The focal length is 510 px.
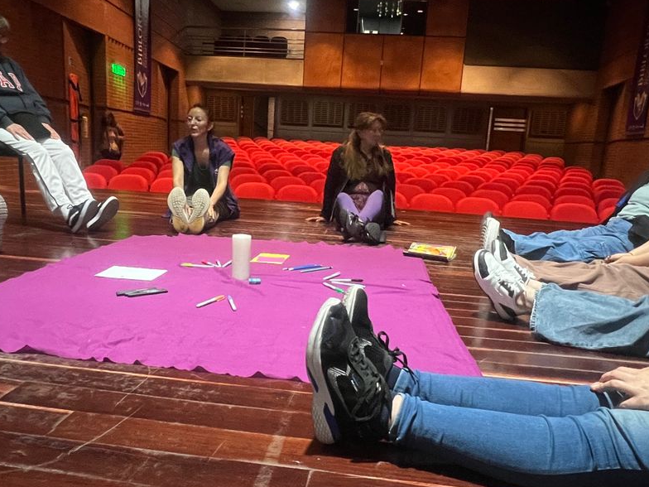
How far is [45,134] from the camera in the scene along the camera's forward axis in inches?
140

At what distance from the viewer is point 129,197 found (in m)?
5.37

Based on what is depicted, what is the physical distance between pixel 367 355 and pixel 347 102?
14.4 metres

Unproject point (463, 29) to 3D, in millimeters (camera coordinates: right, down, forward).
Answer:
(3383, -5211, 12634)

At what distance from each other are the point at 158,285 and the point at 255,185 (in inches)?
138

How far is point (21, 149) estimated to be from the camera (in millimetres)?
3351

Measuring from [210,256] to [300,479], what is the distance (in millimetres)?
2087

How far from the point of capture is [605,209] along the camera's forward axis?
587 centimetres

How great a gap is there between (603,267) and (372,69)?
11572 millimetres

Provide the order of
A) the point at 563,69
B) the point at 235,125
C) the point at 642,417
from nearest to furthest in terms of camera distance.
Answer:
the point at 642,417 → the point at 563,69 → the point at 235,125

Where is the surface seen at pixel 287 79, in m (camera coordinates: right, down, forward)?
(-0.95, -4.20, 13.20)

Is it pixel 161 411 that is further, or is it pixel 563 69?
pixel 563 69

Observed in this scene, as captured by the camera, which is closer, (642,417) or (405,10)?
(642,417)

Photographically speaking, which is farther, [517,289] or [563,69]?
[563,69]

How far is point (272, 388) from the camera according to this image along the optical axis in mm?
1570

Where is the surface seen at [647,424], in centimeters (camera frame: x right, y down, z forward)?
(68, 38, 107)

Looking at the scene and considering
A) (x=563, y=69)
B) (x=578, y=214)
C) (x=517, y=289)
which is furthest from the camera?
(x=563, y=69)

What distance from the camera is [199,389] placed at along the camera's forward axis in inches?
60.3

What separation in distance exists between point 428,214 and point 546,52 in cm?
948

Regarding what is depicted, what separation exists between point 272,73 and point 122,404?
42.1 ft

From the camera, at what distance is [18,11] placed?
7.02 metres

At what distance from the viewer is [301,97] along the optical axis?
585 inches

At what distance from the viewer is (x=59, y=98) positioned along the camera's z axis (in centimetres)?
805
